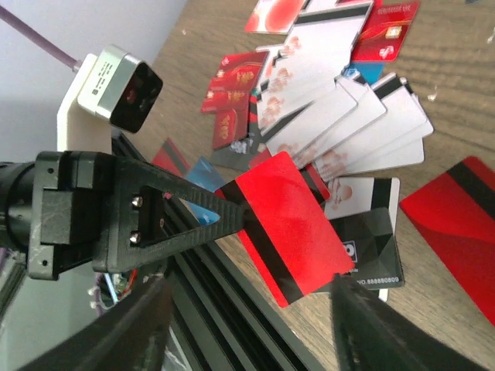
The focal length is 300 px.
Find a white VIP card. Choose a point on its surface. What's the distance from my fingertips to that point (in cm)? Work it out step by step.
Where the fingertips would meet: pixel (250, 294), depth ≈ 9.5 cm
White VIP card: pixel (295, 131), depth ≈ 27.8 cm
Ahead = object depth - fingertip depth = 27.8 - 9.5 = 18.3 cm
Right of the fingertips ≈ 4.4 cm
Down from the fingertips ≈ -8.4 cm
Total distance = sqrt(ahead^2 + right^2 + down^2) = sqrt(18.3^2 + 4.4^2 + (-8.4)^2) = 20.6 cm
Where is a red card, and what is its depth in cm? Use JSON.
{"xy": [451, 210], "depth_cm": 18.5}
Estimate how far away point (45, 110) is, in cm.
54.5
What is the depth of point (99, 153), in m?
0.157
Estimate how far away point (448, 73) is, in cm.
21.0
